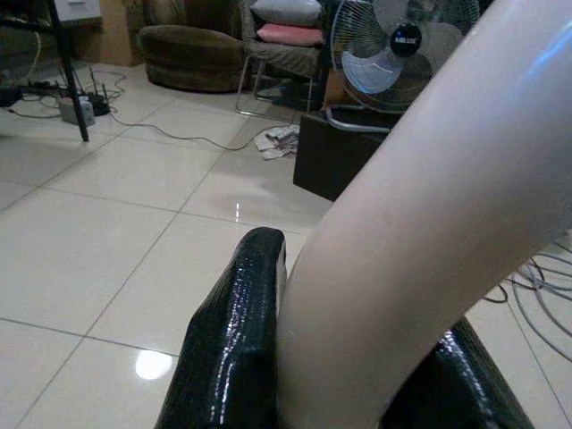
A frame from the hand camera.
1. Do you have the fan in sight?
Yes
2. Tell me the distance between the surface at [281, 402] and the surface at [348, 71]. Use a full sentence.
The distance of the surface at [281, 402] from the surface at [348, 71] is about 1.168 metres.
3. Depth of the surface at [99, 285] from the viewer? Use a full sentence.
Along the camera's viewing axis, the surface at [99, 285] is 0.871 metres out.
